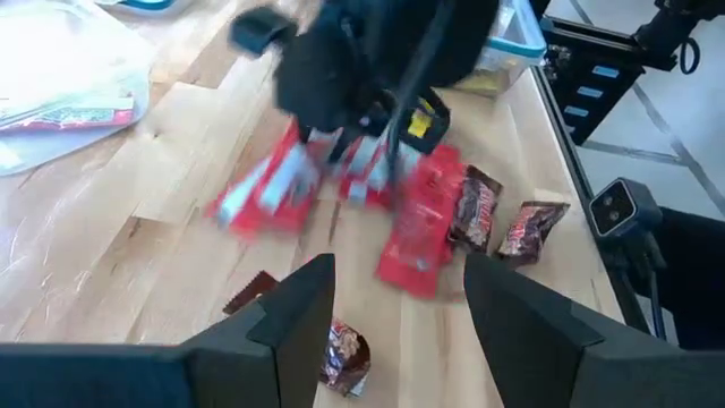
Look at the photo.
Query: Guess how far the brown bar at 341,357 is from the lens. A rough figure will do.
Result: 22 cm
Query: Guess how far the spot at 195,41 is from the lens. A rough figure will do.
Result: 46 cm
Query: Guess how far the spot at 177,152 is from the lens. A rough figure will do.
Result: 33 cm
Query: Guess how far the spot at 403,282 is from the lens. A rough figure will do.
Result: 28 cm
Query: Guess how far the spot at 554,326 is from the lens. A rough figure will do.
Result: 6 cm
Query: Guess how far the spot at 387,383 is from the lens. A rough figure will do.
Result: 24 cm
